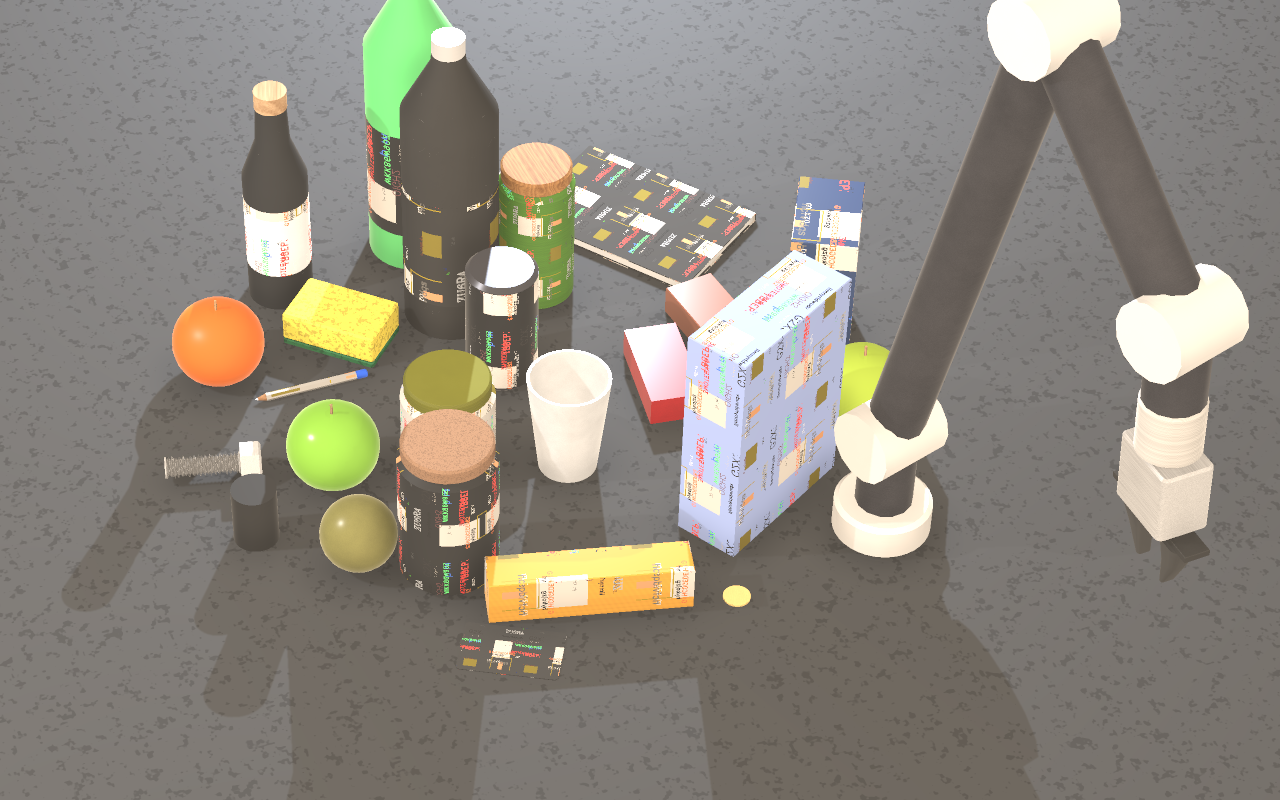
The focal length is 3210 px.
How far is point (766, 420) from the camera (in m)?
2.69
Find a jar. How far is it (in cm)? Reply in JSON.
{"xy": [540, 214], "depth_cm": 291.3}
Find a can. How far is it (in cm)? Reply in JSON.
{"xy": [502, 313], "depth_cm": 284.5}
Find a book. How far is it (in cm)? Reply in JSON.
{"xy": [650, 219], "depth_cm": 308.5}
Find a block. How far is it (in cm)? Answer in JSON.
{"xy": [658, 369], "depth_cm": 289.9}
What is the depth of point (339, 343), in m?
2.92
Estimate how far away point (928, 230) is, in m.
3.10
